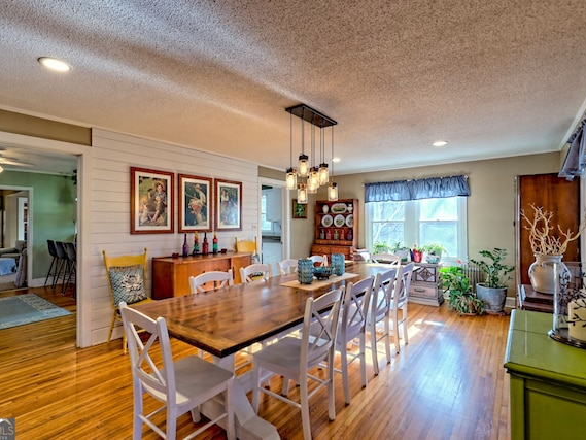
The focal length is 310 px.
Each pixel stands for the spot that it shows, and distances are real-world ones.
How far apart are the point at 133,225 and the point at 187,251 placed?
0.79 metres

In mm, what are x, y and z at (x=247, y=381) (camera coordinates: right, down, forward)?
(-344, 1215, 2326)

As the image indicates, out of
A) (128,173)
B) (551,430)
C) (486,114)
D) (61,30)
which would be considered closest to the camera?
(551,430)

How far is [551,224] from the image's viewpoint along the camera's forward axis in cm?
419

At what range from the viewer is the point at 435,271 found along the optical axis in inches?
203

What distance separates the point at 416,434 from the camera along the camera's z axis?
2.04 metres

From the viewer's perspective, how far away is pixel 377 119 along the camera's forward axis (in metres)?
3.10

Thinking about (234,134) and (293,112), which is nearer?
(293,112)

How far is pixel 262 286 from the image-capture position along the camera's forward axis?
273 centimetres

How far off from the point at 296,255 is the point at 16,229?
6.98 meters

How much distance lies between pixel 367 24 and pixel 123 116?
248 centimetres

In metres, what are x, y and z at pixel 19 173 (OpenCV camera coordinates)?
(-5.53, -0.93, 6.04)

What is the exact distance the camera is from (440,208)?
564 centimetres

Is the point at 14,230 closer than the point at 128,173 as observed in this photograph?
No

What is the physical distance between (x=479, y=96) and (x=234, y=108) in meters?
2.04

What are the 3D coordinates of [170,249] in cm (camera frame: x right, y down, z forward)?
(-164, 40, 407)

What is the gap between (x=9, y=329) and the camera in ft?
12.2

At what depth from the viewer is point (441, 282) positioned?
207 inches

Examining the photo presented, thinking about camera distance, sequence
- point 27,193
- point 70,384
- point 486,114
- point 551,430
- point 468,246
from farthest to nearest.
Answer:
point 27,193, point 468,246, point 486,114, point 70,384, point 551,430

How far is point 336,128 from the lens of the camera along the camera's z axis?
3404 mm

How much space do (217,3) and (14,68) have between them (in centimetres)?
165

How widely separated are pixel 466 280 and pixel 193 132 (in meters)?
4.45

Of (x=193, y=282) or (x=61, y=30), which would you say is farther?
(x=193, y=282)
